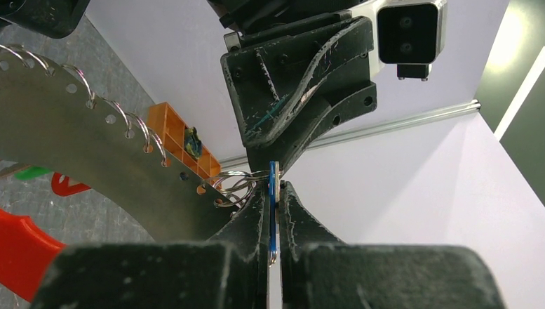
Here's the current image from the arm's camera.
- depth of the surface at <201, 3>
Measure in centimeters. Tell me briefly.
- Looks like 67.0 cm.
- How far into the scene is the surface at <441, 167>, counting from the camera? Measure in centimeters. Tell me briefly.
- About 91.5 cm.
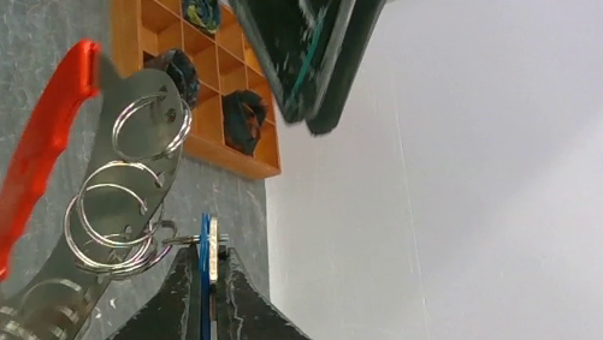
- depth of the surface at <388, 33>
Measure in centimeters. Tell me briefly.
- Looks like 94.0 cm.
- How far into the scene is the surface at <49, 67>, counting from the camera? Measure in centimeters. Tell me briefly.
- About 53.5 cm.
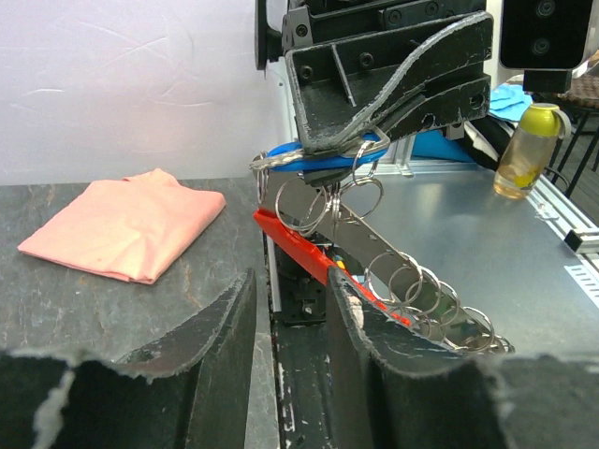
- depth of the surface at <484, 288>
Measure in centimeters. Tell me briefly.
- Looks like 59.7 cm.
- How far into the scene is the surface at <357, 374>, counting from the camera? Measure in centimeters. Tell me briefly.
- About 7.1 cm.
